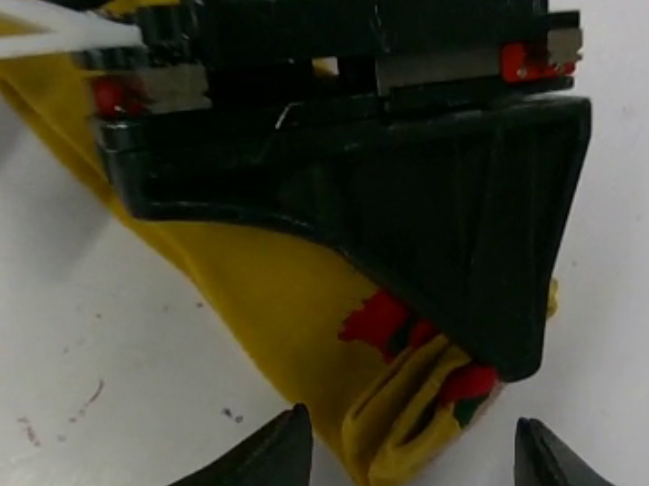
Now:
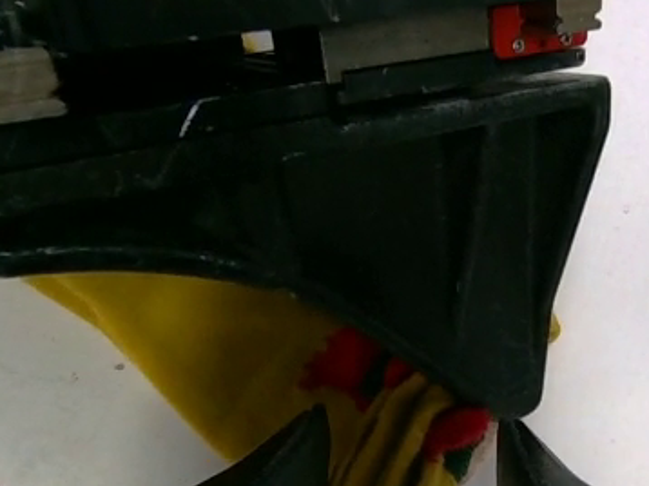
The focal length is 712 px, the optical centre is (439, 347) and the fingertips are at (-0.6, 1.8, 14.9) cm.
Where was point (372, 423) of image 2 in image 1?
[394, 372]
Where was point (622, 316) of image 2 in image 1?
[627, 306]
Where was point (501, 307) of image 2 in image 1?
[507, 281]
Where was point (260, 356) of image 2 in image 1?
[306, 305]
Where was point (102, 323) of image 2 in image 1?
[190, 271]
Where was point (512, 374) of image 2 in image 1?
[516, 340]
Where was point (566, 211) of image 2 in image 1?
[558, 202]
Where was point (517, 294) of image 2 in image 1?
[521, 272]
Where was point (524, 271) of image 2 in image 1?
[527, 252]
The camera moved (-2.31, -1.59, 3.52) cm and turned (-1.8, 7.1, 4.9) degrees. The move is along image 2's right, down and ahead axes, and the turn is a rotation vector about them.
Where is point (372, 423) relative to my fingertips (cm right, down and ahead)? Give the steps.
Same point in image 1: (394, 372)
Lens distortion: small
Corrected for the turn = (394, 372) rotated by (1.8, -7.1, -4.9) degrees = (306, 357)
Shift in x = 306 - 372 = -66 px
Pixels from centre = 306 - 439 = -133 px
Depth = (focal length * move right - pixels from centre * move ahead) / shift = (712 * (-2.31) - (-133) * 3.52) / (-66) = (-1644.72 - (-468.16)) / (-66) = -1176.56 / (-66) = 17.8 cm
Right of the camera = (x - centre x) * depth / focal length = (372 - 439) * 17.8 / 712 = -1.7 cm
Down from the camera = (y - centre y) * depth / focal length = (423 - 347) * 17.8 / 712 = 1.9 cm
From the fingertips = (right, down, depth) - fingertips = (-1.7, 1.9, 17.8) - (-0.6, 1.8, 14.9) = (-1.1, 0.1, 2.9) cm
Is that point where the fingertips would close? no
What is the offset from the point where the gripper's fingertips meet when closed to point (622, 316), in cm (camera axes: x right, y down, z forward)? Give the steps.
Same point in image 1: (627, 306)
Lens distortion: small
Corrected for the turn = (627, 306) rotated by (1.8, -7.1, -4.9) degrees = (531, 273)
Shift in x = 531 - 622 = -91 px
Pixels from centre = 531 - 439 = 92 px
Depth = (focal length * move right - pixels from centre * move ahead) / shift = (712 * (-2.31) - 92 * 3.52) / (-91) = (-1644.72 - 323.84) / (-91) = -1968.56 / (-91) = 21.6 cm
Right of the camera = (x - centre x) * depth / focal length = (622 - 439) * 21.6 / 712 = 5.6 cm
Down from the camera = (y - centre y) * depth / focal length = (316 - 347) * 21.6 / 712 = -0.9 cm
From the fingertips = (right, down, depth) - fingertips = (5.6, -0.9, 21.6) - (-0.6, 1.8, 14.9) = (6.2, -2.7, 6.7) cm
Is that point where the fingertips would close? no
